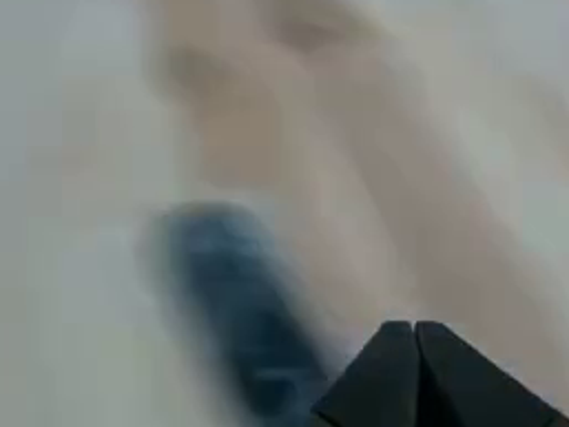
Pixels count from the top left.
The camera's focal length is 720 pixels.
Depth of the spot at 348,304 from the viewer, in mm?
I'd say 190 mm.
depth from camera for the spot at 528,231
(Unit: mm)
It's 203 mm away.
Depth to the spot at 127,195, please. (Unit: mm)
Estimated at 217 mm.
